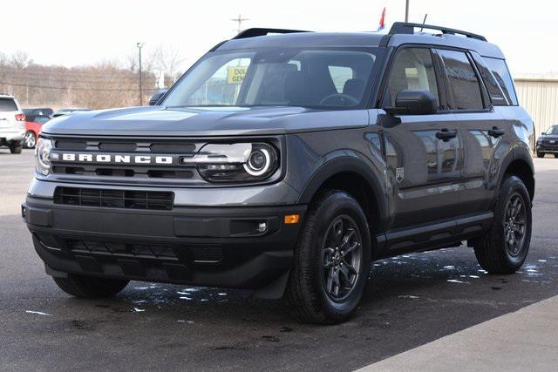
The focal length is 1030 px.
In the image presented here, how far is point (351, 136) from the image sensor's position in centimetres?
639

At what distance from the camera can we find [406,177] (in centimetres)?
691

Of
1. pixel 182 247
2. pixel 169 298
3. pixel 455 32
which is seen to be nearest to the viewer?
pixel 182 247

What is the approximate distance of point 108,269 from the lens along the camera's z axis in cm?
614

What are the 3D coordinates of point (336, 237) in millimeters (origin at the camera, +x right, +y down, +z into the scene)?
(348, 313, 6266)

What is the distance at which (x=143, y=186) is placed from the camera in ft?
19.1

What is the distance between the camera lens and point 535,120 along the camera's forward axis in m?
57.0

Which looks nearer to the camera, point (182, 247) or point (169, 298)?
point (182, 247)

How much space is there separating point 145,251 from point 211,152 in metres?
0.70

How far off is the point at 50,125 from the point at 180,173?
3.62 feet

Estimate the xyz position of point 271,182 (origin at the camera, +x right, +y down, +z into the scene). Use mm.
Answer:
(-41, -20, 5758)

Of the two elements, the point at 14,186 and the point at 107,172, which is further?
the point at 14,186

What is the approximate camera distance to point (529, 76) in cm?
5688

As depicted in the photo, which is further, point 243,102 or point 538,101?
point 538,101

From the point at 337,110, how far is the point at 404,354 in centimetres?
198

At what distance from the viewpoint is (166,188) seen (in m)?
5.77

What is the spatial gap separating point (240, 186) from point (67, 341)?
1284mm

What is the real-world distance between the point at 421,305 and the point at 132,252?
2.14 m

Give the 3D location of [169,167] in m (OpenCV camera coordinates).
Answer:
(-0.62, -0.10, 5.83)

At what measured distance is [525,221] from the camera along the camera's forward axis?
28.5 feet

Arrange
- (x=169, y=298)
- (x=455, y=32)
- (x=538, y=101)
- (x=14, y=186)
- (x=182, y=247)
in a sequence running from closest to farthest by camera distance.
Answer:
(x=182, y=247) < (x=169, y=298) < (x=455, y=32) < (x=14, y=186) < (x=538, y=101)

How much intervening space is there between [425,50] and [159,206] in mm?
2767

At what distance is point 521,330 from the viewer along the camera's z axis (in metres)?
5.74
